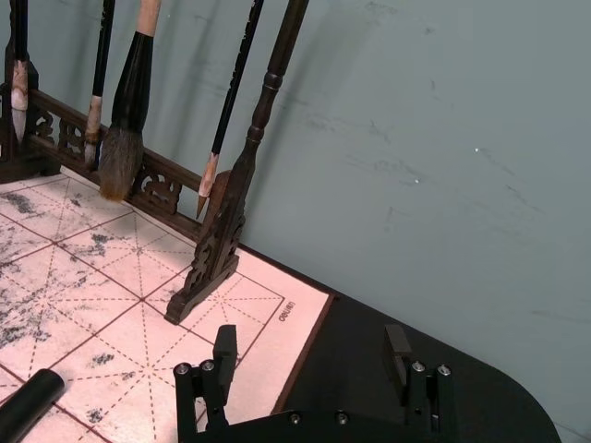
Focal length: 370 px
straight-line distance the spot at pixel (367, 340) to the spot at pixel (221, 124) (centimeters) ... 25
distance between the spot at pixel (219, 324) and the spot at pixel (214, 55) (centimeters) ... 28
nearest to cam (the spot at pixel (219, 324)|the spot at pixel (214, 55)) ... spot at pixel (219, 324)
the spot at pixel (229, 36) depth (centimeters) ... 37
the spot at pixel (367, 340)-the spot at pixel (221, 124) closer to camera ... spot at pixel (221, 124)
farther object (the spot at pixel (413, 75) | the spot at pixel (114, 168)) ... spot at pixel (413, 75)
